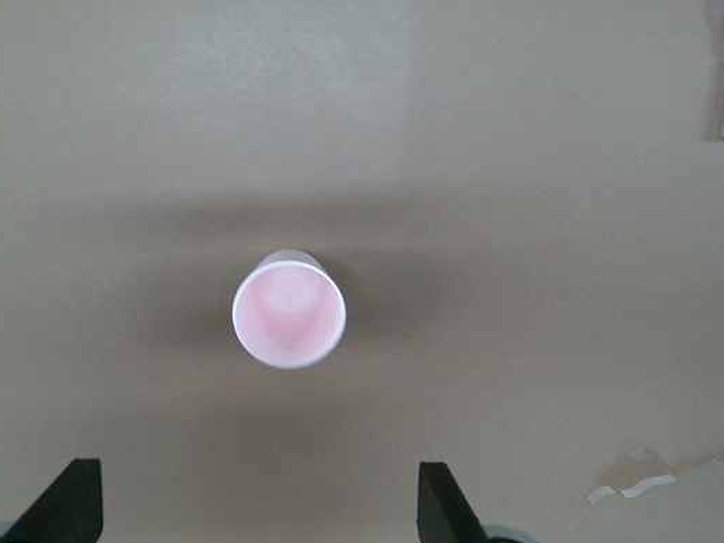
Say the depth of the pink cup at 290,313.
(A) 44 centimetres
(B) 71 centimetres
=> (A)
